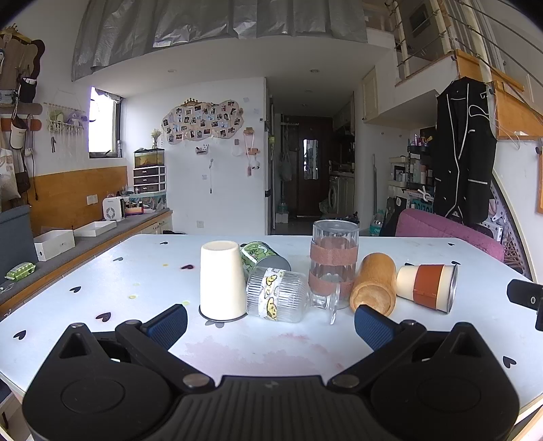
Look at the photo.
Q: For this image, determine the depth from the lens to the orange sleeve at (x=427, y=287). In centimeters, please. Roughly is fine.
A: 34 centimeters
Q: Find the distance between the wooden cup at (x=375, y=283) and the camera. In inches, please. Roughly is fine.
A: 13 inches
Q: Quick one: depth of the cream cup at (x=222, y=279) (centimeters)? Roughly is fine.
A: 34 centimeters
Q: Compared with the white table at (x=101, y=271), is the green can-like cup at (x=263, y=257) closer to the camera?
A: yep
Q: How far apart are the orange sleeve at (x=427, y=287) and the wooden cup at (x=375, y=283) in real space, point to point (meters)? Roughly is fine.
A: 0.10 meters
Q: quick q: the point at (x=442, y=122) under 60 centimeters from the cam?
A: nope
